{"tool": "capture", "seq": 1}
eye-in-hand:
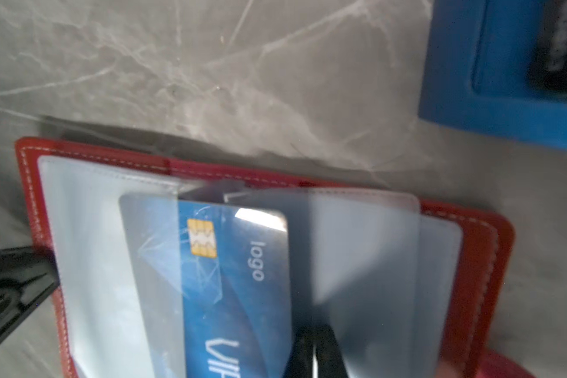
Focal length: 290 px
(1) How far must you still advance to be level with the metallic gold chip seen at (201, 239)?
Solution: 1 centimetre
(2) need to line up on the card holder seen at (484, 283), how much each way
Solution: Right: 5 centimetres / up: 3 centimetres
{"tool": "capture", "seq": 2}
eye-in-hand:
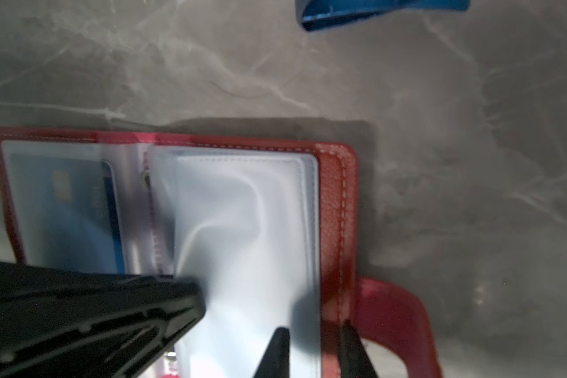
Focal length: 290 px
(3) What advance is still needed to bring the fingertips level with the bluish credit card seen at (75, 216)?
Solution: 4 centimetres
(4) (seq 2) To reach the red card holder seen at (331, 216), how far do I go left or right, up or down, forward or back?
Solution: Right: 1 centimetre / up: 4 centimetres / forward: 2 centimetres
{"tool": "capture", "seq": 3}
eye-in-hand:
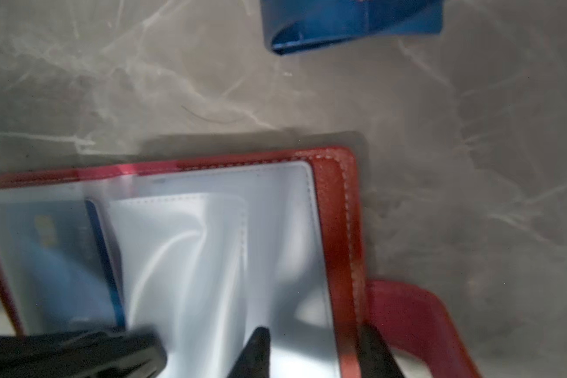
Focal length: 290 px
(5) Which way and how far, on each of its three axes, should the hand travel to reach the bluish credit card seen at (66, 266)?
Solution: Left: 10 centimetres / up: 0 centimetres / forward: 3 centimetres
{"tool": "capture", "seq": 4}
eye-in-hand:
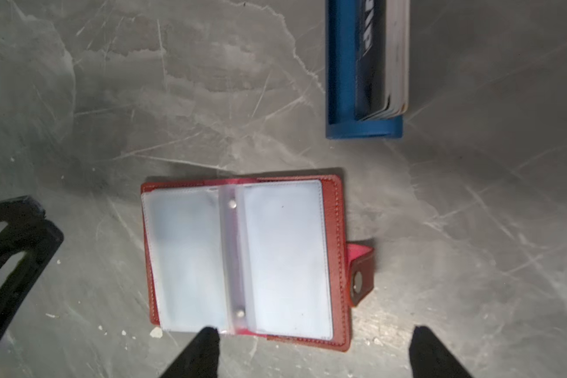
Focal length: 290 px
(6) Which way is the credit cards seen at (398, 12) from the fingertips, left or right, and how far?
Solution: Right: 3 centimetres
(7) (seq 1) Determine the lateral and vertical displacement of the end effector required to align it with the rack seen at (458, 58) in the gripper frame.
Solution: Right: 3 centimetres / up: 8 centimetres
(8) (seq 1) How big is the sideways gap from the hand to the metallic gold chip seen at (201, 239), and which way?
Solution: Left: 3 centimetres
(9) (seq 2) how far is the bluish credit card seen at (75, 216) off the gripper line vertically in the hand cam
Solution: Up: 2 centimetres
